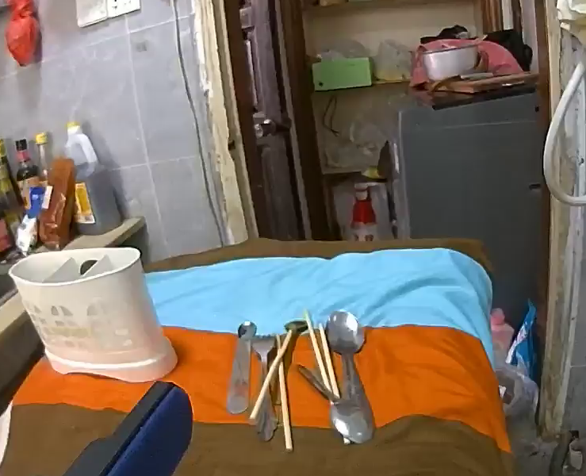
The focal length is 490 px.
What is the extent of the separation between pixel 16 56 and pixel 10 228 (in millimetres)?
403

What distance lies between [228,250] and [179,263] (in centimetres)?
8.0

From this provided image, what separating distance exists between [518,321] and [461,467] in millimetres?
1239

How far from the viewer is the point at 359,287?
58.2cm

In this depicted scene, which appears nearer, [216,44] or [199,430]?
[199,430]

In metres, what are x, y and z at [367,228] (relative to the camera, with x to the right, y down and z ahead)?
(0.299, -0.037, 1.952)

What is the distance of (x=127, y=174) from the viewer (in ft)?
3.569

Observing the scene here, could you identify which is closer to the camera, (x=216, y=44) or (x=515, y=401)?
(x=216, y=44)

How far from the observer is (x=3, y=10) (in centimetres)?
98.2

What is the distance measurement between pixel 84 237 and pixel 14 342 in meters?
0.380

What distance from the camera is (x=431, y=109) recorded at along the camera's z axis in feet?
4.032

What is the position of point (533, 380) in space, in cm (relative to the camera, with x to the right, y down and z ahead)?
(64.6, 39.7, 118.0)

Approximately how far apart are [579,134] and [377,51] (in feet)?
4.731

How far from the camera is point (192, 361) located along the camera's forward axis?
519 millimetres

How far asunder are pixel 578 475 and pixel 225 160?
3.663 ft

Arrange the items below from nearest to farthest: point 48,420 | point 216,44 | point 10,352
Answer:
point 48,420, point 10,352, point 216,44

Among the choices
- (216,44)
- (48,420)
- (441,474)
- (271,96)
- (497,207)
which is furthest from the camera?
(271,96)

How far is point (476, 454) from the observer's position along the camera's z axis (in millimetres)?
327

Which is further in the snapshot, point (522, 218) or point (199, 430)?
point (522, 218)

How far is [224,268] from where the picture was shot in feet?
2.216

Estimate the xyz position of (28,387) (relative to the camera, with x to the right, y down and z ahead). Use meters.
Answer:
(-0.330, 0.174, 0.510)

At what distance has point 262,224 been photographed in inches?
45.62

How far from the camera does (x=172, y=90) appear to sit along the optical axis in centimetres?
99.6
